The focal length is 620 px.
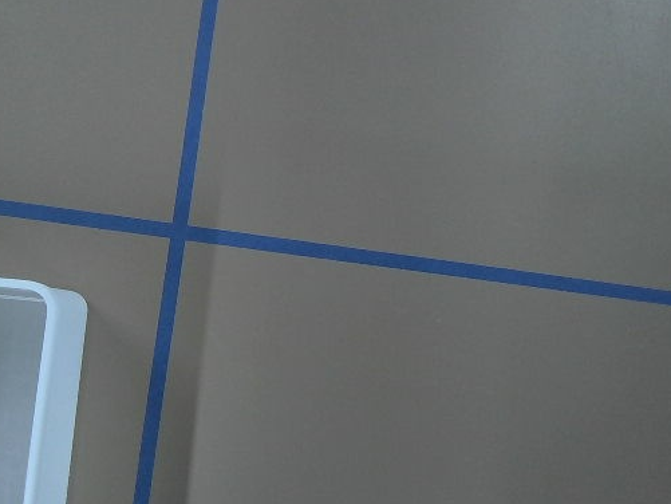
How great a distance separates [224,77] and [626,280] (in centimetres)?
31.5

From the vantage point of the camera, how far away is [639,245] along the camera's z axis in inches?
17.89

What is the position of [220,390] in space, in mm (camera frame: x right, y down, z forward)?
(-76, 92, 408)

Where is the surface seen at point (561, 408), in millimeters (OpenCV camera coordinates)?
(157, 109, 442)

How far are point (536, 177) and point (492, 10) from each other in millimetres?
122

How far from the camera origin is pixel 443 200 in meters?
0.435

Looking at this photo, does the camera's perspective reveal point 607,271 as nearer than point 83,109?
No

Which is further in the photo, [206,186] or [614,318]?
[614,318]

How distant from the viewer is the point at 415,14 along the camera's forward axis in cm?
43.7

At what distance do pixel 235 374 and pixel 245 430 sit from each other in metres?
0.038

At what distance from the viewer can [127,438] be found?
39.9cm

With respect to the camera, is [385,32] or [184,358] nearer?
[184,358]

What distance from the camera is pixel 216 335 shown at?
409 millimetres

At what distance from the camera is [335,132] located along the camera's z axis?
0.426 m

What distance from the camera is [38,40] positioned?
399 millimetres

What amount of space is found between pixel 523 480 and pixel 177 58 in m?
0.371

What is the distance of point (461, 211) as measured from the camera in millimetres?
436

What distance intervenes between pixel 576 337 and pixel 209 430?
0.261 metres

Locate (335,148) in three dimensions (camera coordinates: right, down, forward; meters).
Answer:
(0.000, -0.071, 0.425)

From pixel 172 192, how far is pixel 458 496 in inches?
11.12

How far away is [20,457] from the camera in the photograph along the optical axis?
1.274 feet
